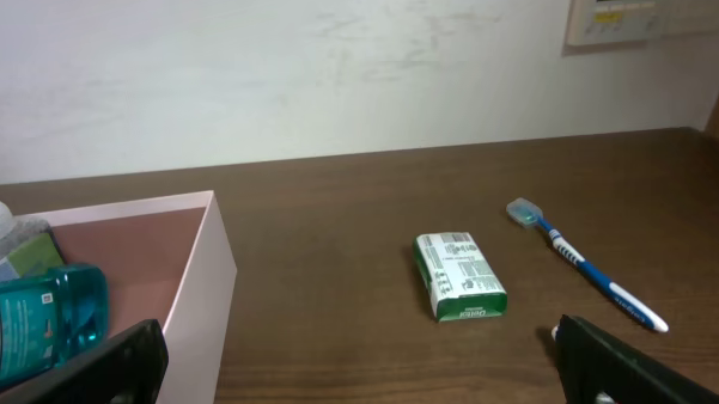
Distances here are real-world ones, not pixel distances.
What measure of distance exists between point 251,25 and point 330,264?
35.9 centimetres

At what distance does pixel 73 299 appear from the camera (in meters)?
0.280

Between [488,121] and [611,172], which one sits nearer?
[611,172]

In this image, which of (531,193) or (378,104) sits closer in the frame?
(531,193)

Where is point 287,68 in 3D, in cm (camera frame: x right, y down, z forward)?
(-10.5, -19.4, 56.1)

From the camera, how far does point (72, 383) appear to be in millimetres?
65

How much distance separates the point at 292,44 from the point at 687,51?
589 mm

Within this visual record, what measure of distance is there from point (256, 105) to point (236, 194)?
145mm

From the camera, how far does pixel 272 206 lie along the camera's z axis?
1.643ft

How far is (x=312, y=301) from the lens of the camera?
1.135 ft

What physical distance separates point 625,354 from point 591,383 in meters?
0.012

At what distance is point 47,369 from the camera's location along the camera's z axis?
0.873 ft

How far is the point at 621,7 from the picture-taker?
0.543 m

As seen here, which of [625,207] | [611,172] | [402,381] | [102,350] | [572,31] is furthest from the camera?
[572,31]

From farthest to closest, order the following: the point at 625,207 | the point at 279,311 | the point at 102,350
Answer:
the point at 625,207 → the point at 279,311 → the point at 102,350

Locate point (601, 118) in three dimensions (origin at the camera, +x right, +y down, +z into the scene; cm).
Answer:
(39.1, -13.5, 63.1)

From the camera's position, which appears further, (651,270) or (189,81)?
(189,81)

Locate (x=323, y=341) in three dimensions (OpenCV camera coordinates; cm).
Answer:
(-2.8, 11.0, 30.7)

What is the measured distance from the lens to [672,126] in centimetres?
65.1

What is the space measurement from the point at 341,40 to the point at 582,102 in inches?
15.35

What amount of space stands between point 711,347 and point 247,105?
1.886 ft

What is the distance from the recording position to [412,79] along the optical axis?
0.581 meters

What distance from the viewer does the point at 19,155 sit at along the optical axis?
597 millimetres
